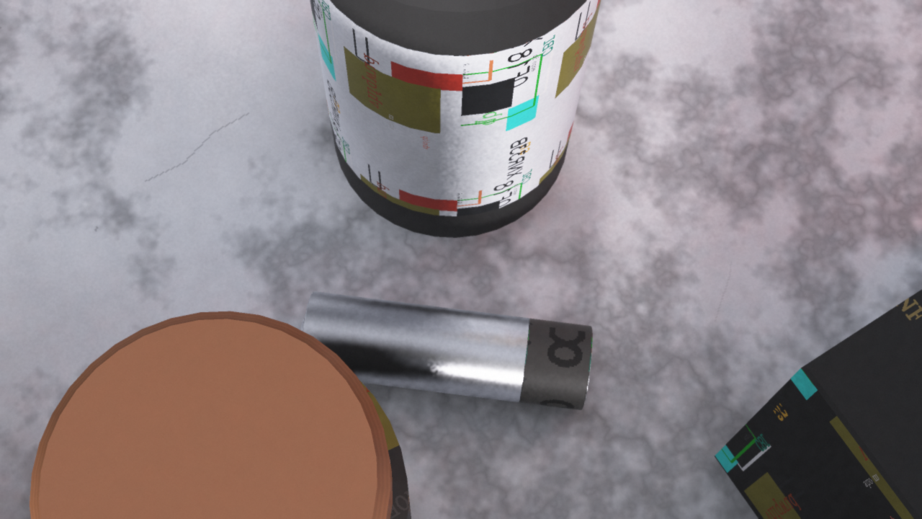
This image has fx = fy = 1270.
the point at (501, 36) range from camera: 24.3 centimetres.
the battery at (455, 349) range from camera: 30.4 centimetres.
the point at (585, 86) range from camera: 35.4 centimetres.
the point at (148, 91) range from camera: 35.1 centimetres.
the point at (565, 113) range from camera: 30.0 centimetres.
